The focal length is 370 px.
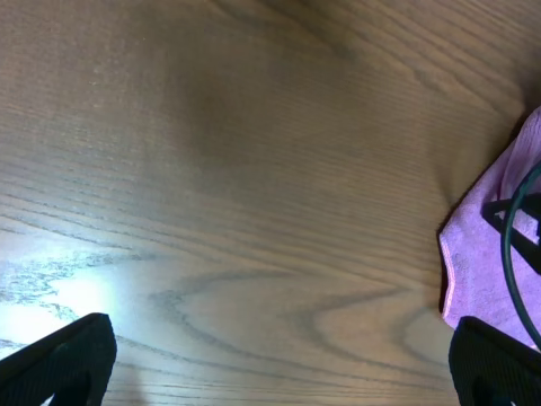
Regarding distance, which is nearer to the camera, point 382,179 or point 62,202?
point 62,202

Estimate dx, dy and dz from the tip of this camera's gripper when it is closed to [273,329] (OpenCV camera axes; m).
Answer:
(0.001, 0.070, 0.204)

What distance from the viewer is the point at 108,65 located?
0.246 meters

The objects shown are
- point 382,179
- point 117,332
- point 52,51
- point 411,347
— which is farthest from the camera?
point 411,347

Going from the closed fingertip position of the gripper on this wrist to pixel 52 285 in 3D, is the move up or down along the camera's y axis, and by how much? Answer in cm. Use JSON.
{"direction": "down", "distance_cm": 2.2}

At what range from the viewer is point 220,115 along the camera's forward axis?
0.270 m

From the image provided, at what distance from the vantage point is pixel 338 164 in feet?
0.991

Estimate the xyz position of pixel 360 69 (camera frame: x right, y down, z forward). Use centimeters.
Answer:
(7.4, -11.0, 29.9)

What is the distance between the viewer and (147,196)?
0.261m

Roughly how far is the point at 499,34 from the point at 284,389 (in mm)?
378

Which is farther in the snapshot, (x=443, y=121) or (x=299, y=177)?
(x=443, y=121)

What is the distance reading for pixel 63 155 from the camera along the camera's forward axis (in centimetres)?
24.4

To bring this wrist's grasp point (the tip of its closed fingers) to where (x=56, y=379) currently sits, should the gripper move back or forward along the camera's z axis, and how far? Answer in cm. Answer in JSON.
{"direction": "back", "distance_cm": 2.0}

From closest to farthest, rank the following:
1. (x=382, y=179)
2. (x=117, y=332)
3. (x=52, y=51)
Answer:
(x=52, y=51), (x=117, y=332), (x=382, y=179)

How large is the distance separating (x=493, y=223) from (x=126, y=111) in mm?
312

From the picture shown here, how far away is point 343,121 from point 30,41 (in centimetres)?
22.4

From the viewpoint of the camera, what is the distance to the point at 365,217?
31.4 cm

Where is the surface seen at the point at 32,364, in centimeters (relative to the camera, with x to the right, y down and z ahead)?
(-4.4, 3.0, 6.8)

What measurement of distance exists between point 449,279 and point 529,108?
190 millimetres

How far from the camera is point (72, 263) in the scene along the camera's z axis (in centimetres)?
25.1

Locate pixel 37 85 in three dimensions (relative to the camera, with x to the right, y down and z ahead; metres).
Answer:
(-0.148, -0.075, 0.236)

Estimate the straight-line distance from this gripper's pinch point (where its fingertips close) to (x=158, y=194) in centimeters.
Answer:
19.1

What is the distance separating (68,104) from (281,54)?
0.504 feet

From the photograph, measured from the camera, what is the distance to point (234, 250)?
0.283 meters

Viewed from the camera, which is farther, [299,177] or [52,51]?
[299,177]

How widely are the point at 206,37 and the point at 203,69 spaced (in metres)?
0.022

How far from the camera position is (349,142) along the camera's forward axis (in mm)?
303
